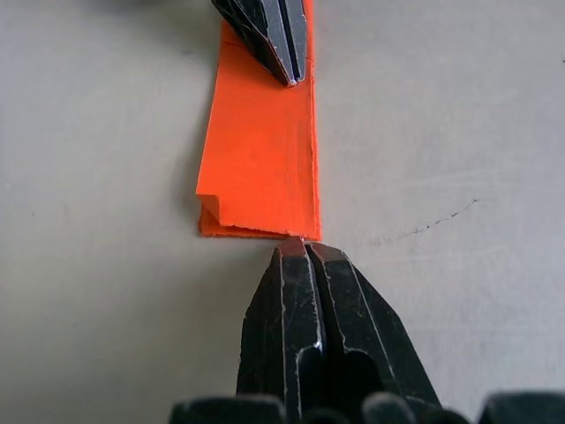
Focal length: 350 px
The depth at point <90, 315> is 0.094 meters.
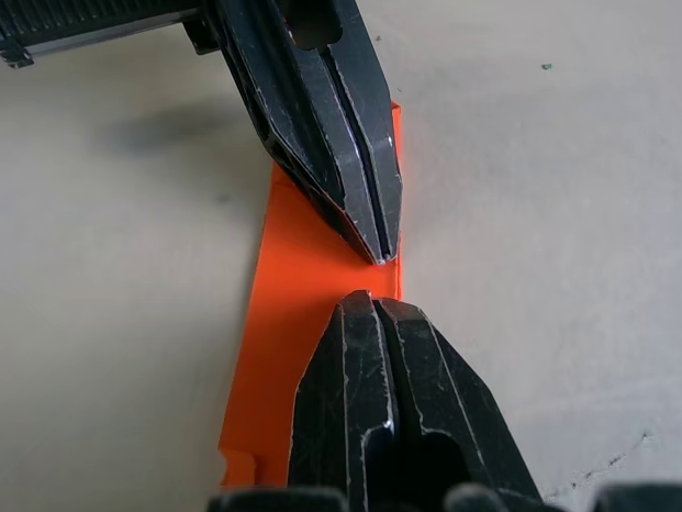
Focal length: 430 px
The depth at point <380, 268> is 0.111 meters.
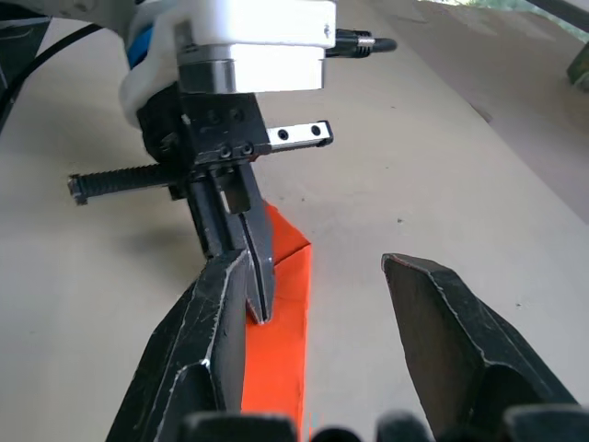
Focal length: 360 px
The depth at point <190, 122> is 0.140 meters.
